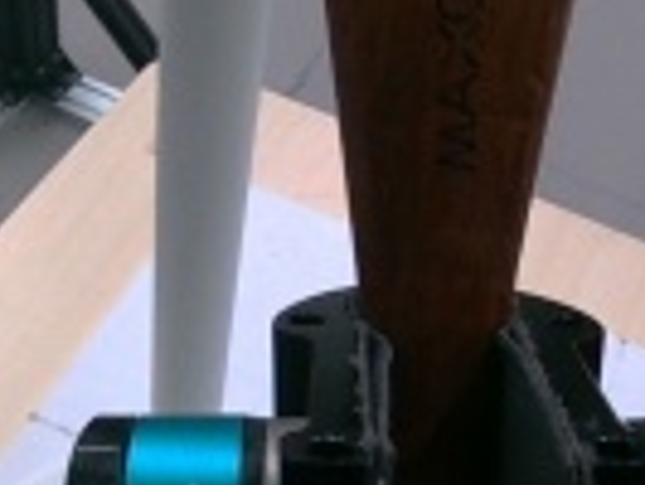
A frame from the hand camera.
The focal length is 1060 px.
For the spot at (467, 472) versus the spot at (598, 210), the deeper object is the spot at (598, 210).
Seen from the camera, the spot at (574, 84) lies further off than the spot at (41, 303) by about 122 centimetres.
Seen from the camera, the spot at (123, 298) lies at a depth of 56 centimetres.
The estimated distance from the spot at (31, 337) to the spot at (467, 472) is 48 centimetres.
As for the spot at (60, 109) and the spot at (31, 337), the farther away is the spot at (60, 109).
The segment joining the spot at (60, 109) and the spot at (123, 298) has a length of 108 centimetres.
